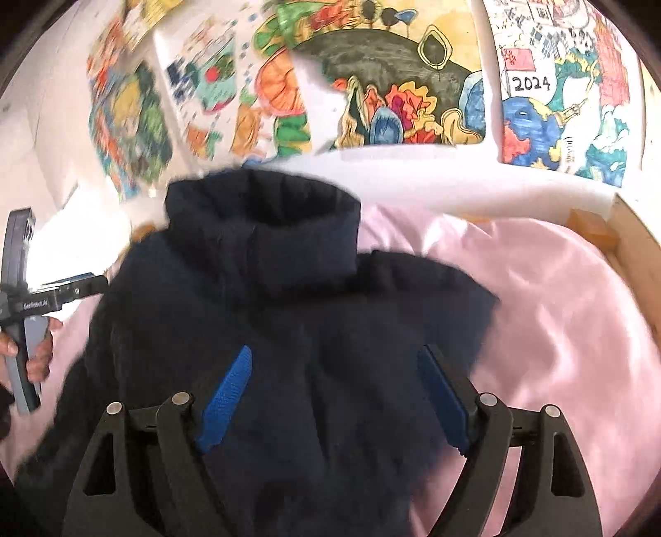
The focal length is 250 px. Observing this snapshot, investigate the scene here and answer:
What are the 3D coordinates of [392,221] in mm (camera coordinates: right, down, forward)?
(78, -74, 322)

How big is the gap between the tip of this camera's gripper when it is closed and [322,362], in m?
0.06

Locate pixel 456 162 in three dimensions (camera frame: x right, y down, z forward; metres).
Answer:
(0.175, -0.164, 0.305)

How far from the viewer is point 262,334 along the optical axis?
0.20 m

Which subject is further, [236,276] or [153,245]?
[153,245]

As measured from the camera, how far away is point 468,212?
1.146 ft

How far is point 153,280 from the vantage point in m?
0.27

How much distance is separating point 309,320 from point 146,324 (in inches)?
7.46

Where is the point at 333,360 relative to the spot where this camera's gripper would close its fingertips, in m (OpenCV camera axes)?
(-0.001, 0.025, 0.055)

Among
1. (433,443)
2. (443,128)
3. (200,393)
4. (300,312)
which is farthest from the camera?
(443,128)

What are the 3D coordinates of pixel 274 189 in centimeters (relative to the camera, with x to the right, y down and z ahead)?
(-6.2, -9.5, 25.7)

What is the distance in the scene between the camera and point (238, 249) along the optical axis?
0.25 m

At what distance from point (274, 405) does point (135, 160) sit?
0.77 m

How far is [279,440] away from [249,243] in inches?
7.09

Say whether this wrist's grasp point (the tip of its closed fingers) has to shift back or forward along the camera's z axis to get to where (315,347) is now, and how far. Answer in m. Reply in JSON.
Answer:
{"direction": "forward", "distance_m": 0.064}

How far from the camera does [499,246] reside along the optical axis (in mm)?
239

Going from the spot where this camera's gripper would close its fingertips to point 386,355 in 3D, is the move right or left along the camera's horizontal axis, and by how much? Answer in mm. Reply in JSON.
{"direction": "right", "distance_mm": 38}

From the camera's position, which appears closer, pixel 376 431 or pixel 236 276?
pixel 376 431

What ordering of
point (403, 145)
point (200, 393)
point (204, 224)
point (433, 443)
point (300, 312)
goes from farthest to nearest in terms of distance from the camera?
1. point (403, 145)
2. point (204, 224)
3. point (300, 312)
4. point (433, 443)
5. point (200, 393)

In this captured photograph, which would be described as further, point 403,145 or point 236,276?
point 403,145

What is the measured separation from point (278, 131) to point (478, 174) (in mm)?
315

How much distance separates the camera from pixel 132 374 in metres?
0.20

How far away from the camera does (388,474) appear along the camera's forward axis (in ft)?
0.44

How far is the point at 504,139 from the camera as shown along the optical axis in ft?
0.81

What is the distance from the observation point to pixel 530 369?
13.8 cm

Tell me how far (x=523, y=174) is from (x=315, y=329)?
351mm

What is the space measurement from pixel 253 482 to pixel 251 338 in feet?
0.40
